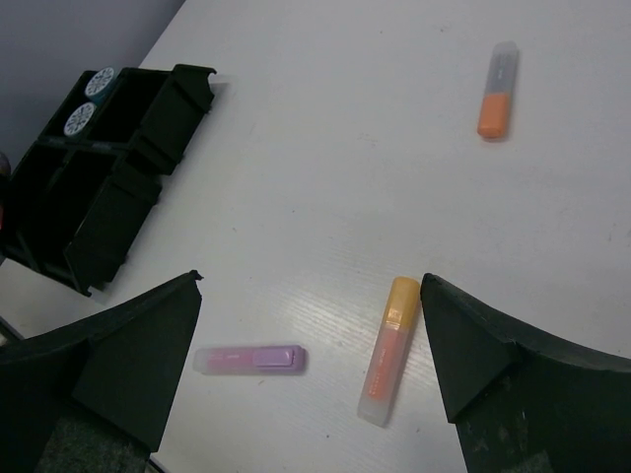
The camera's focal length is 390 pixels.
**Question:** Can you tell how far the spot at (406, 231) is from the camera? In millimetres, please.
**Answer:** 362 millimetres

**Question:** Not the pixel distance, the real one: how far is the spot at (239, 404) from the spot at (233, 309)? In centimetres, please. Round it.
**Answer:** 9 centimetres

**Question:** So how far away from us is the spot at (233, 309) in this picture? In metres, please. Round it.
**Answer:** 0.40 metres

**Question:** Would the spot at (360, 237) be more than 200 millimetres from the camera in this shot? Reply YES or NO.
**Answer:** YES

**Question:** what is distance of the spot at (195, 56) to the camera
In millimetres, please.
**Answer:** 665 millimetres

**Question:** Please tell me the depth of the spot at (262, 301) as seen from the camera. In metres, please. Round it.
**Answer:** 0.39 metres

